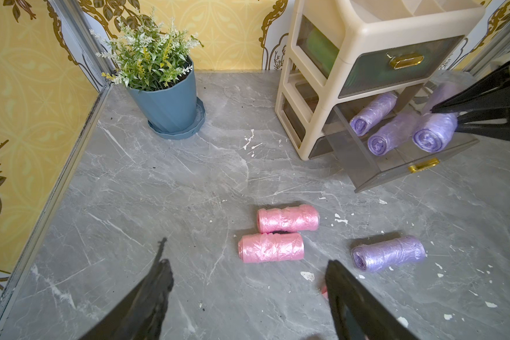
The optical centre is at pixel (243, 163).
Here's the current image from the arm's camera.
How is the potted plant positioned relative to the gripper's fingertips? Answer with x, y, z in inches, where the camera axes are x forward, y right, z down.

8.2, -6.0, -8.1

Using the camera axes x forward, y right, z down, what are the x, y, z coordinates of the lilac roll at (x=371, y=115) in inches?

12.8, 8.2, -2.7

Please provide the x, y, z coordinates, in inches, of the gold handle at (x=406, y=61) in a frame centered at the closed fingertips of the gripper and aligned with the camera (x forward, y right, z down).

6.8, 8.6, -7.0

